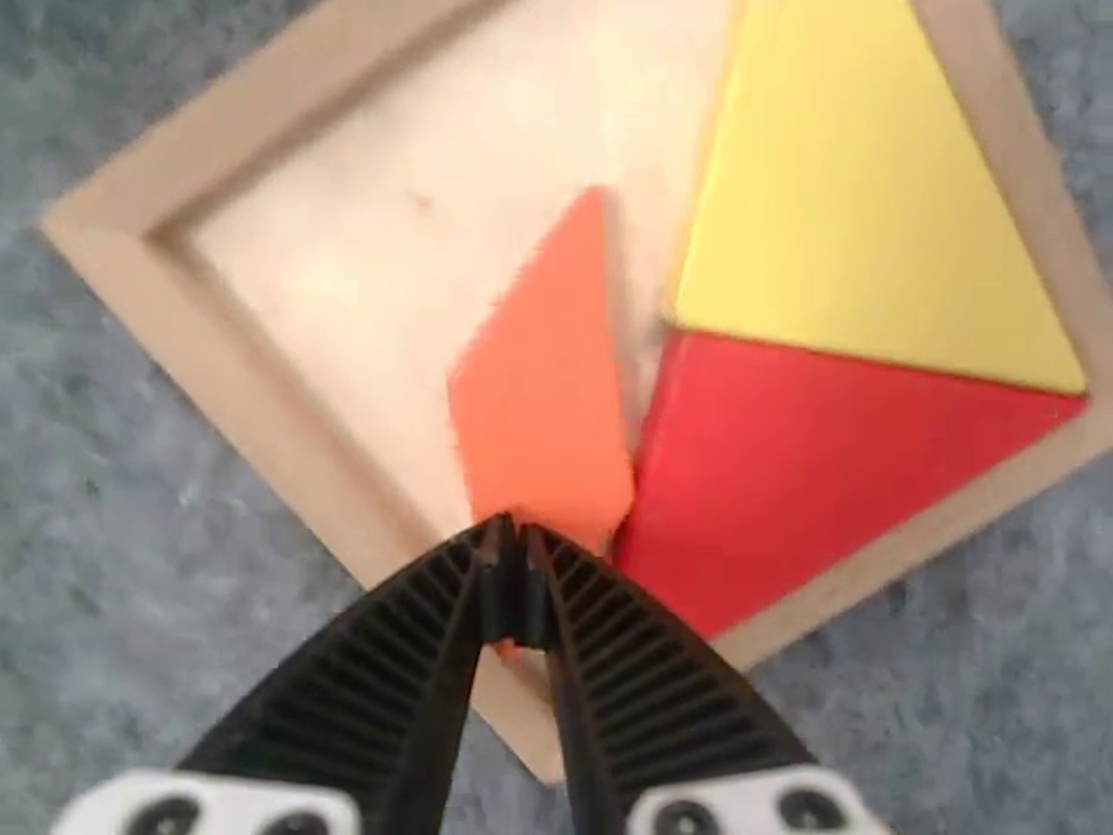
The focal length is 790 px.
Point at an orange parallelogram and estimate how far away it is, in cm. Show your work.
Location: (538, 399)
Edges: (448, 383), (618, 366)
Span in pixels = √((618 − 448)² + (383 − 366)²) = 171 px
True span ≈ 2.6 cm
Depth = focal length × true span / span in pixels = 790 × 2.6 / 171 = 12.0 cm
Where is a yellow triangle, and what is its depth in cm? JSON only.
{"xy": [853, 193], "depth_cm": 11.3}
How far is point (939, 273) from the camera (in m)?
0.12
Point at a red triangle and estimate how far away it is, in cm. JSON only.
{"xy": [800, 461], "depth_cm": 12.5}
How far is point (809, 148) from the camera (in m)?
0.11
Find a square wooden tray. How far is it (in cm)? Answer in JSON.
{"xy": [263, 374], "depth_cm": 11.6}
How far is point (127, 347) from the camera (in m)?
0.12
